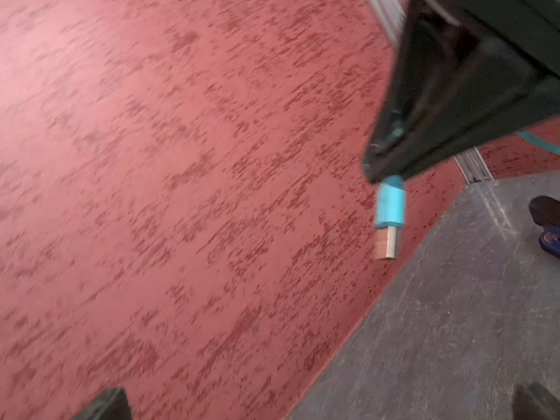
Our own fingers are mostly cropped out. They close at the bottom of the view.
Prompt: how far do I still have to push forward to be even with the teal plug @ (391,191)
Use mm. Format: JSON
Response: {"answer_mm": 86}

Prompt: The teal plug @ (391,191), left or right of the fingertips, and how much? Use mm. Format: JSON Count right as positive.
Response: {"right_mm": 31}

